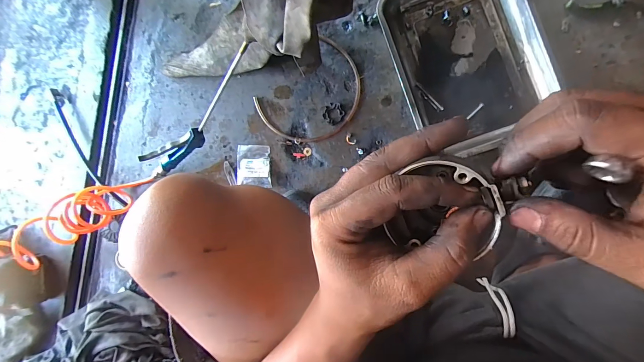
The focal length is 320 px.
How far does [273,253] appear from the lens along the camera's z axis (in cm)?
27.1

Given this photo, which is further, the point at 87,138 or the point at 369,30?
the point at 87,138

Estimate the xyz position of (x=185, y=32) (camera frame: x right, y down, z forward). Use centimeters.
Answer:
(-30.5, -33.3, 70.5)

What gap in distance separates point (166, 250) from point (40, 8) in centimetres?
91.5

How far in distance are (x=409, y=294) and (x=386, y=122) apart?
497 millimetres

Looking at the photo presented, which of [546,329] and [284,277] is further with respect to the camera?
[546,329]

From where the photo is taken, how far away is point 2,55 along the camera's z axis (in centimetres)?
79.2

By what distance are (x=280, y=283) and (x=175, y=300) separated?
0.083m

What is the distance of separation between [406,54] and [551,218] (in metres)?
0.549

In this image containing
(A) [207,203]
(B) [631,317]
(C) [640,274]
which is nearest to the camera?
(C) [640,274]

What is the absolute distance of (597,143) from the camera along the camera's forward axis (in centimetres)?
13.0

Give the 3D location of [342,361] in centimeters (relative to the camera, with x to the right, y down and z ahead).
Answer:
(1.3, 11.9, 20.9)

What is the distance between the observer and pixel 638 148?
0.125 meters

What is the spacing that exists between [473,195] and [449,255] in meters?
0.033

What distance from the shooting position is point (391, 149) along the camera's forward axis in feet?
0.603

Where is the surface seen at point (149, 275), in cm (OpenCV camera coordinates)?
(-13.1, 7.2, 24.0)

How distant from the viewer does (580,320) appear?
13.00 inches

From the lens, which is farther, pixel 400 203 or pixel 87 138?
pixel 87 138

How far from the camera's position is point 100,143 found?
0.728 meters

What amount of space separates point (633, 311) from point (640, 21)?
0.549 m

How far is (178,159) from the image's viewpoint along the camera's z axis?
0.642 metres

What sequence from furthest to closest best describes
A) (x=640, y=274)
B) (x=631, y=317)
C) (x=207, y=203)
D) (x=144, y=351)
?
(x=144, y=351) → (x=631, y=317) → (x=207, y=203) → (x=640, y=274)

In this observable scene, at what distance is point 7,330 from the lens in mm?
677
